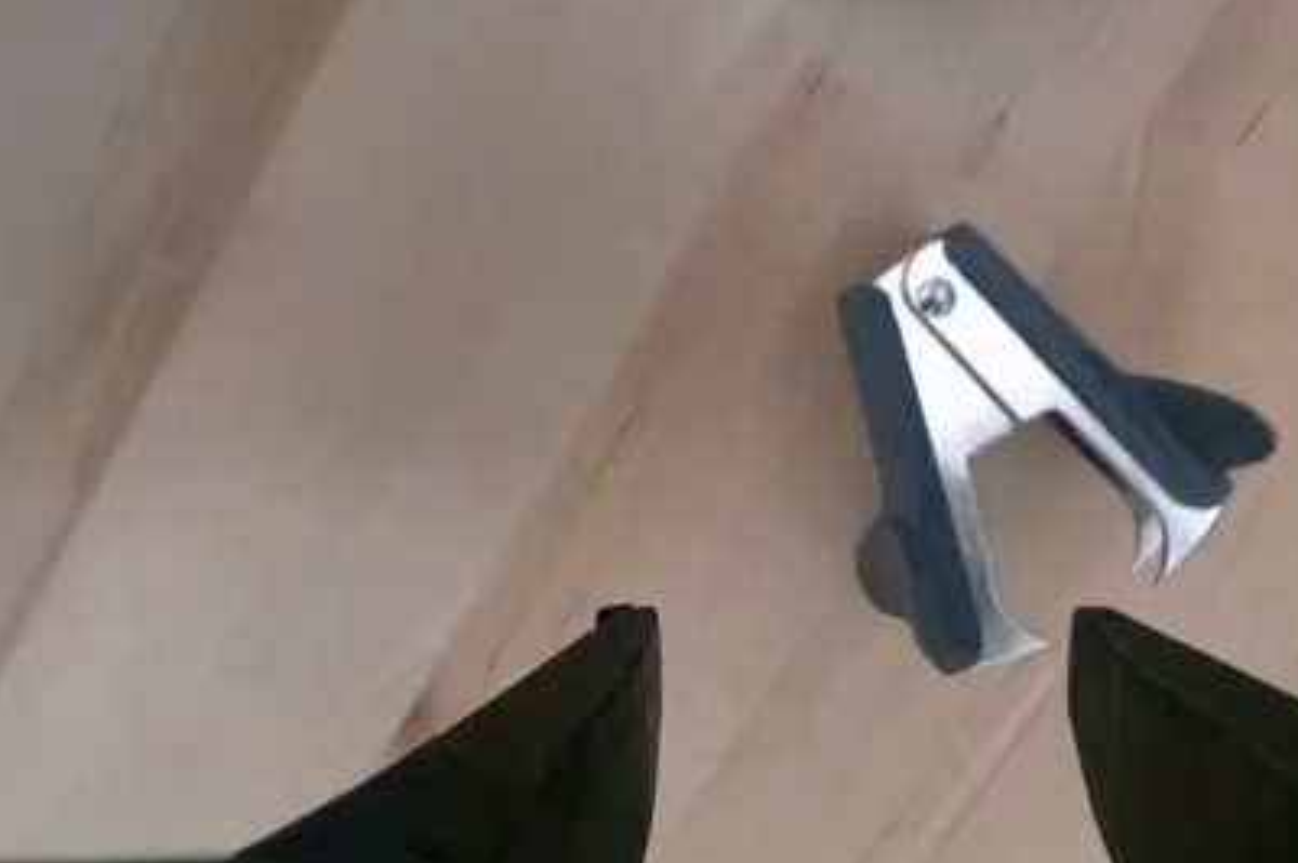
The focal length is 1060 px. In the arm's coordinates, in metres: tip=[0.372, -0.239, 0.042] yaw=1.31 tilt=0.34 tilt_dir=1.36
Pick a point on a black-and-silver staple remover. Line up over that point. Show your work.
Black-and-silver staple remover: at (975, 361)
Going straight down, the gripper lands at: (745, 521)
Gap right in the picture ≈ 0.027 m
Gap up in the picture ≈ 0.025 m
Picture right, in the arm's axes = (cos(yaw), sin(yaw)) = (cos(1.31), sin(1.31)) = (0.258, 0.966)
Picture up, in the arm's axes = (-sin(yaw), cos(yaw)) = (-0.966, 0.258)
Move = gap right × picture right + gap up × picture up = 0.027 × (0.258, 0.966) + 0.025 × (-0.966, 0.258) = (-0.017, 0.033) m
New position = tip + move = (0.372, -0.239) + (-0.017, 0.033) = (0.355, -0.206) m
Length of the move = √((-0.017)² + 0.033²) = 0.037 m
Already lined up (within 0.02 m)? 0.037 ≥ 0.02, so no
